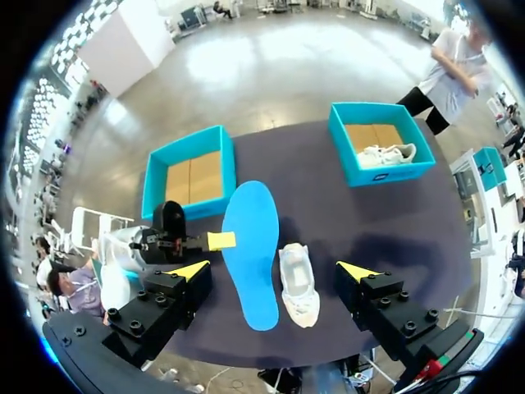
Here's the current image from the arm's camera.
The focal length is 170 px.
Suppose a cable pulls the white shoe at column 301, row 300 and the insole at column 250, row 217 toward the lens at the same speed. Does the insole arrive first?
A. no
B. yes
B
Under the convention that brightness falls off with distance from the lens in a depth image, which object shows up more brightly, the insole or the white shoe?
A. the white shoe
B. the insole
B
